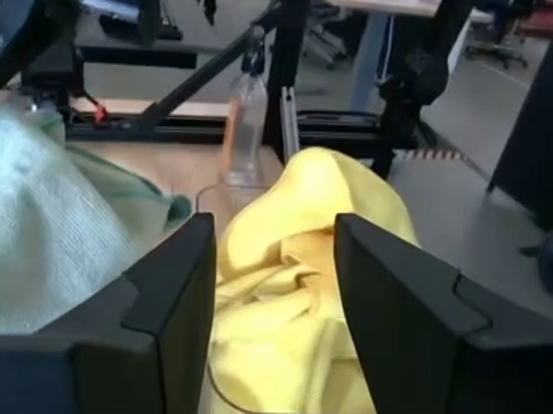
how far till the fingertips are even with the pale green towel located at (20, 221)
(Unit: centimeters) 12.5 centimeters more.
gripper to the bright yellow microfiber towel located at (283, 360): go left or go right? It's right for the bright yellow microfiber towel located at (283, 360).
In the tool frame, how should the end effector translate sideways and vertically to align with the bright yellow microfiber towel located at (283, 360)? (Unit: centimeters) To line the gripper up with the bright yellow microfiber towel located at (283, 360) in its own frame, it should move 2.3 centimeters right and 18.6 centimeters down.
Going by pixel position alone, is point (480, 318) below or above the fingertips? Point (480, 318) appears below the fingertips in the photo.
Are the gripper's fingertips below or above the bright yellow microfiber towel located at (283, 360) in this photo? The gripper's fingertips appear above the bright yellow microfiber towel located at (283, 360) in the photo.
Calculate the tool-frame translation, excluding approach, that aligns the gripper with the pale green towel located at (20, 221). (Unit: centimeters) In the gripper frame, pointing the fingers straight at the pale green towel located at (20, 221) calls for a shift of 12.0 centimeters left and 6.5 centimeters down.
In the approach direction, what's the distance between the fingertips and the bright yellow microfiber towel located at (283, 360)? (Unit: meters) 0.157 meters in the pointing direction.
